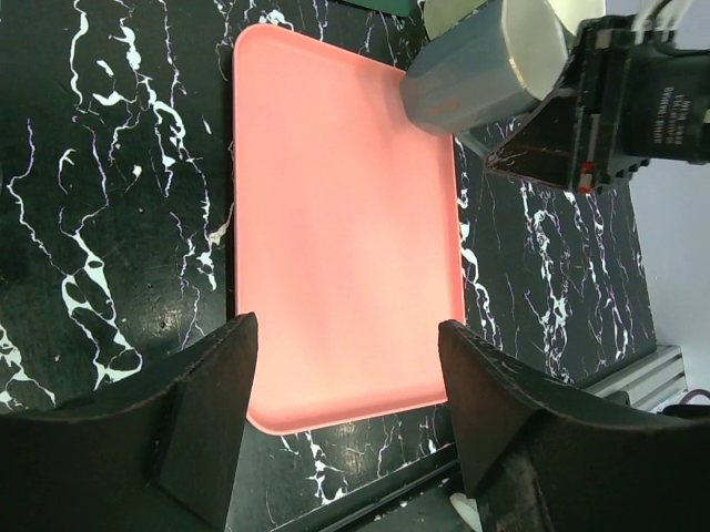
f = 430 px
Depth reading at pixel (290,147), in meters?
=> 0.34 m
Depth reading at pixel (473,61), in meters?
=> 0.30 m
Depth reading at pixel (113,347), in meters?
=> 0.26 m
